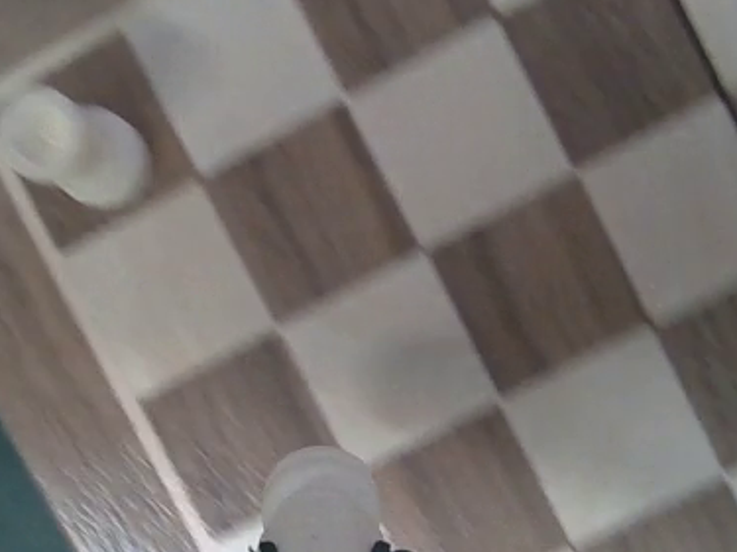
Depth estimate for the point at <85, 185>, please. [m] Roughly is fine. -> Roughly 0.12 m from the viewpoint.
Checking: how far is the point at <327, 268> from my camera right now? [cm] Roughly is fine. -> Around 14 cm.
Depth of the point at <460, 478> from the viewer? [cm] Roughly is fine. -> It's roughly 14 cm from the lens.
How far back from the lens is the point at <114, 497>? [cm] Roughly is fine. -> Roughly 14 cm.
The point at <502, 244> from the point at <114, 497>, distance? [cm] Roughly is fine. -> It comes to 8 cm.
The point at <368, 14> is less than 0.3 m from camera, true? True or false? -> True.
